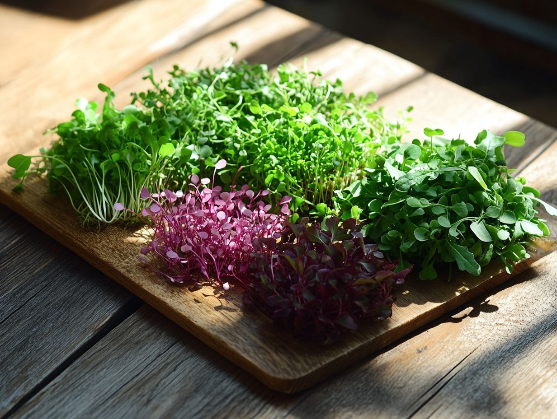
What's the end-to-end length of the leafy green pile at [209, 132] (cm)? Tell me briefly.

22.4 centimeters or so.

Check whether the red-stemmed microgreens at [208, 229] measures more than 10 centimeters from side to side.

No.

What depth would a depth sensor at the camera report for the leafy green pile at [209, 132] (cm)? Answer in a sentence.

I'd estimate 55.9 centimeters.

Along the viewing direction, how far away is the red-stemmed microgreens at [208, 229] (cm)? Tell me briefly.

Looks like 50.6 centimeters.

